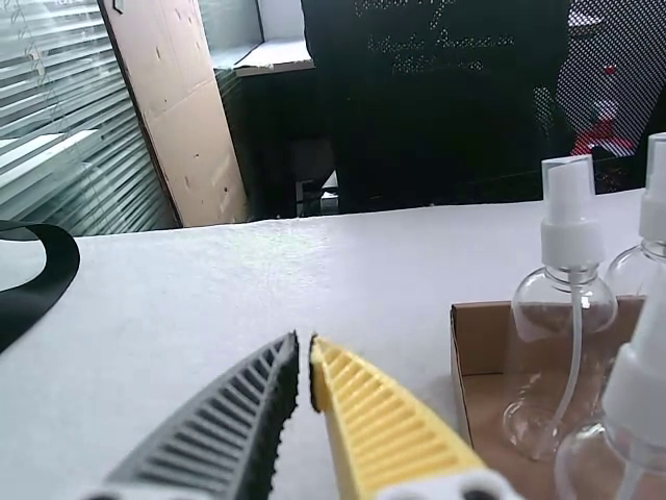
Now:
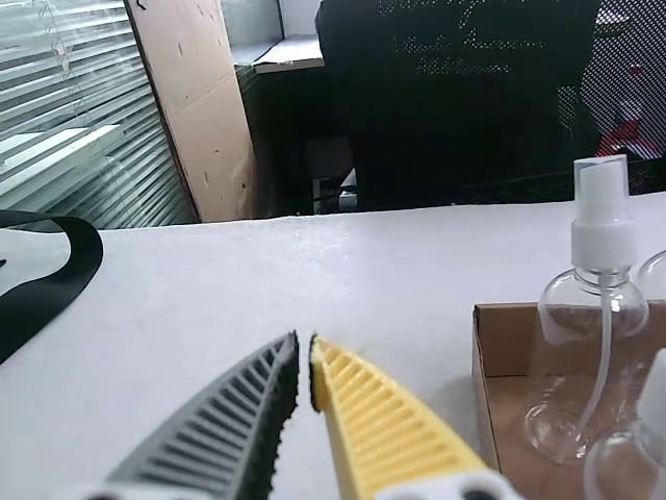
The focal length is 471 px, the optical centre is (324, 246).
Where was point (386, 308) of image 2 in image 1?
[367, 310]
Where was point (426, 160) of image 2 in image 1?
[405, 162]
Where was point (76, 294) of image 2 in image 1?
[53, 302]
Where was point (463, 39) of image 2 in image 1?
[436, 38]
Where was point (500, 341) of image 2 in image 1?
[477, 339]
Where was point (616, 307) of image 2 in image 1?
[586, 304]
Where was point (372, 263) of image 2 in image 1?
[352, 264]
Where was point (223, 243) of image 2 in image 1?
[203, 247]
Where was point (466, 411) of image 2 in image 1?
[446, 410]
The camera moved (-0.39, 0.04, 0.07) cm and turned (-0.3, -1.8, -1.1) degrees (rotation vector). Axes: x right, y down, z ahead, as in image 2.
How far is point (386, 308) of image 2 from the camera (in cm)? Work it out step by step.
In image 1: (367, 310)
Lens distortion: small
Without the rotation = (367, 310) rotated by (0.3, 1.8, 1.1) degrees = (381, 309)
Parallax in x = 381 - 386 = -5 px, too small to triangulate
Depth by eye ≈ 37.7 cm
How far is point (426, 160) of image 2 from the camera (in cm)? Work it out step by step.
In image 1: (405, 162)
Lens distortion: small
Without the rotation = (405, 162) rotated by (0.3, 1.8, 1.1) degrees = (422, 161)
Parallax in x = 422 - 426 = -4 px, too small to triangulate
Depth by eye ≈ 63.2 cm
